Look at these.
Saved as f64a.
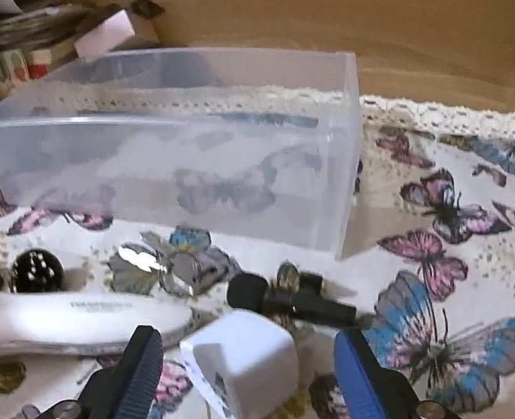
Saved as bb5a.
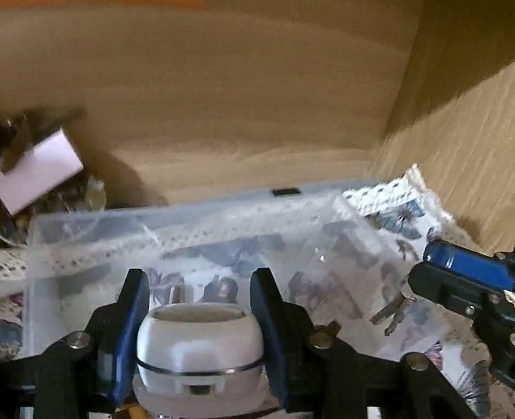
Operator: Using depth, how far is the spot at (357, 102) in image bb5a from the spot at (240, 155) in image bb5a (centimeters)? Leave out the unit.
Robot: 18.3
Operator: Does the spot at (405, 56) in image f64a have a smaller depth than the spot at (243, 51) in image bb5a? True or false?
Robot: false
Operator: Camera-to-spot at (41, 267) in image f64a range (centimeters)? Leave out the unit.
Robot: 18.3
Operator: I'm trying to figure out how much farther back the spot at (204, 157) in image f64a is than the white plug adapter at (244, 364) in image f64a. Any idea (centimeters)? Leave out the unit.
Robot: 7.4
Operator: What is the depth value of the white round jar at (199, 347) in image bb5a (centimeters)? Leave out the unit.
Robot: 8.2
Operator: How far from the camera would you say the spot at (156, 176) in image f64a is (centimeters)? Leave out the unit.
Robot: 21.0
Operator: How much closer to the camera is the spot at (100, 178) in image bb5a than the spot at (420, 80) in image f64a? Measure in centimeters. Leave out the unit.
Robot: 9.9
